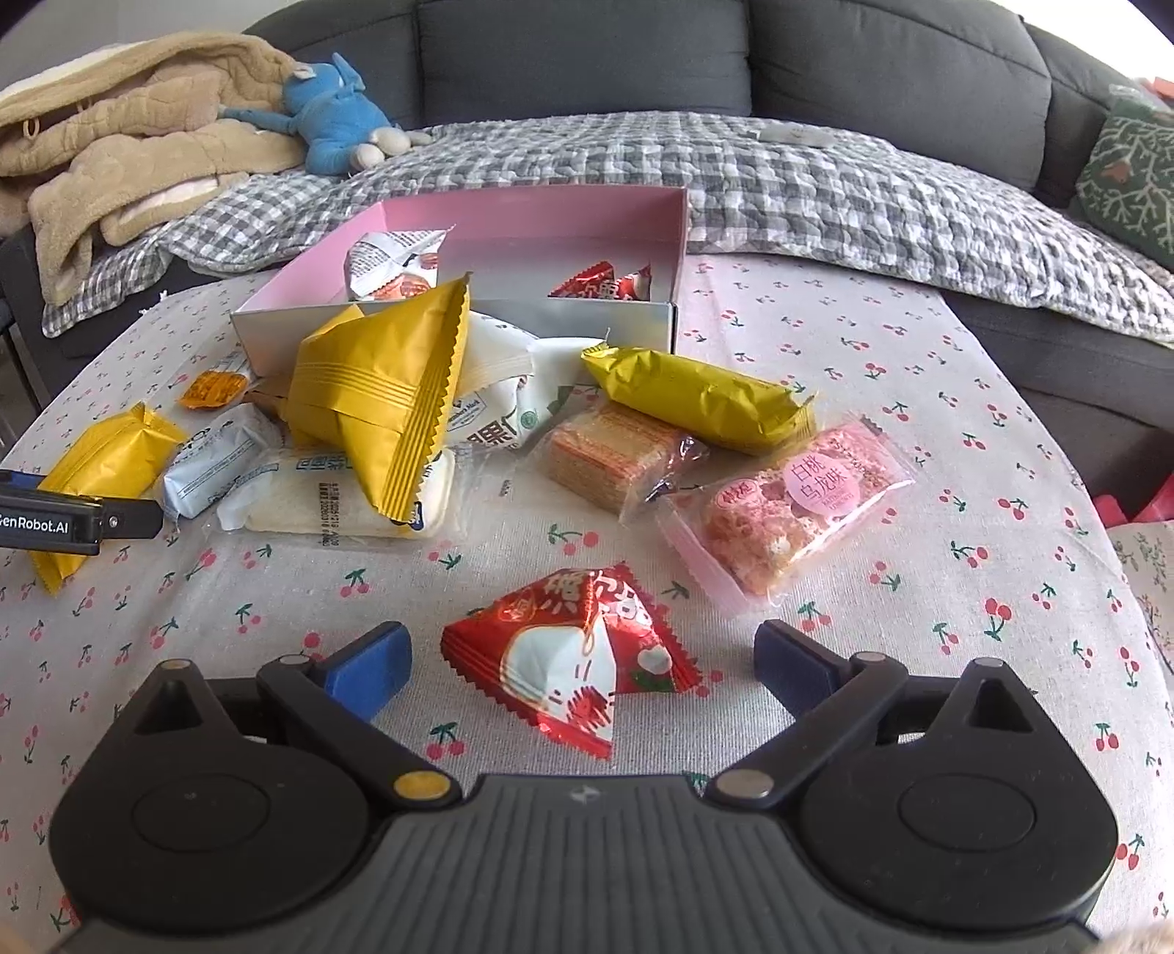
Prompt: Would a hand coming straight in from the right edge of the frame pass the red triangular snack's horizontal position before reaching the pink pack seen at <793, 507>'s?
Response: no

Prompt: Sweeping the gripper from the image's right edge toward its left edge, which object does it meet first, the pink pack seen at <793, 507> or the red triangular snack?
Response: the pink pack

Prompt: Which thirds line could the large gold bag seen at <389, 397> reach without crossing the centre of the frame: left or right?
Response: left

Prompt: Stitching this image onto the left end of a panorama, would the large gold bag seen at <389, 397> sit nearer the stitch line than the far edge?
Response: no

